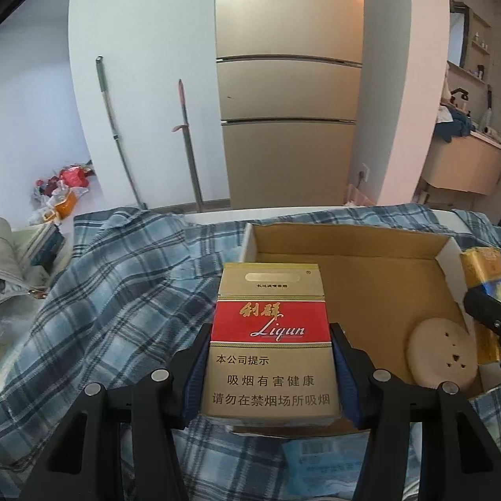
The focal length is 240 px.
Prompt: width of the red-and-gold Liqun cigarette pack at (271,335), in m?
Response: 0.053 metres

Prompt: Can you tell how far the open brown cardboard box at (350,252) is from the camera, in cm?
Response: 25.1 centimetres

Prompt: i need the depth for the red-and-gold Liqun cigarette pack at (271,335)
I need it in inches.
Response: 4.1 inches

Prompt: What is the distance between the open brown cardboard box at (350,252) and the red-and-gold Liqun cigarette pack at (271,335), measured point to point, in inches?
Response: 6.9 inches

